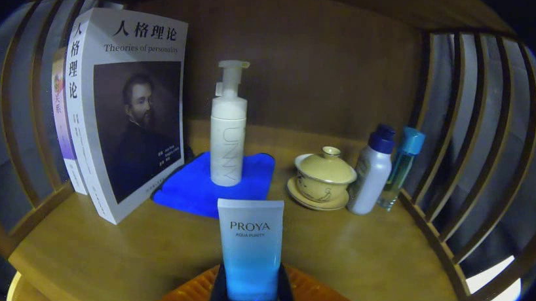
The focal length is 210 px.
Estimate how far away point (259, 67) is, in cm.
28.2
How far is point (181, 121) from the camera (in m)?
0.29
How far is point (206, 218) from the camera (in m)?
0.24
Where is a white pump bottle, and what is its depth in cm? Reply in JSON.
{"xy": [227, 105], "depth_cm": 22.2}
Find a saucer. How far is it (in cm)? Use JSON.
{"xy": [337, 203], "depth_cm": 25.6}
